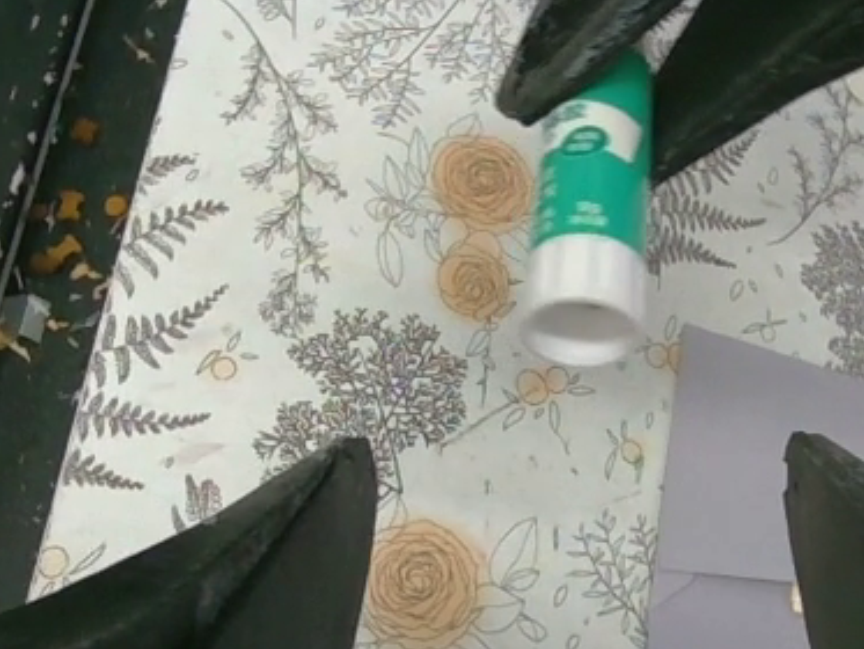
[request] Tell me if the stick would slide into a 0.8 cm opening without touching the sides.
[reply] No.
